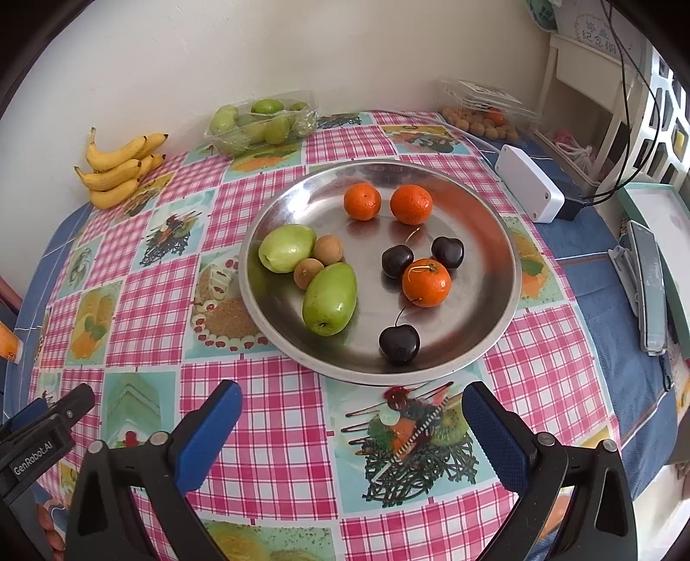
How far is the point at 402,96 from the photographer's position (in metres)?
0.39

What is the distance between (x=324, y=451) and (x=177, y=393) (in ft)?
0.43

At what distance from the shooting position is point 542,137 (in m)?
0.38

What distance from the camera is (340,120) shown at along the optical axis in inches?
15.57

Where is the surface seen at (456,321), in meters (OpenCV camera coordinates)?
(0.084, 0.013, 0.198)

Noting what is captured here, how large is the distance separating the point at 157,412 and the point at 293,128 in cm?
40.5

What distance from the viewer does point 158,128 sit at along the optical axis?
1.146 feet

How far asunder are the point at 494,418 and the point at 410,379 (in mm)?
75

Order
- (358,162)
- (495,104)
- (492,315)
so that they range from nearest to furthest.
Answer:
1. (492,315)
2. (358,162)
3. (495,104)

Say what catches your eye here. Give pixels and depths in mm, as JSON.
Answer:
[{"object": "round metal plate", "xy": [483, 216], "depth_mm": 222}, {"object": "white power adapter", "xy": [528, 190], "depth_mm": 248}]

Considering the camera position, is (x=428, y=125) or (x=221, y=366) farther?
(x=428, y=125)

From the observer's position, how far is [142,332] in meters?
0.21

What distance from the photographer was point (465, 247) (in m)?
0.23

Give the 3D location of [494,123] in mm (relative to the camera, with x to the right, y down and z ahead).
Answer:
(284, -353, 371)

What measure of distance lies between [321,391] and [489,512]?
155 mm

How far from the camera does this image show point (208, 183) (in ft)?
1.05

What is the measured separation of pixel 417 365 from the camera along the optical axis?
167 millimetres

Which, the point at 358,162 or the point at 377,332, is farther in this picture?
the point at 358,162
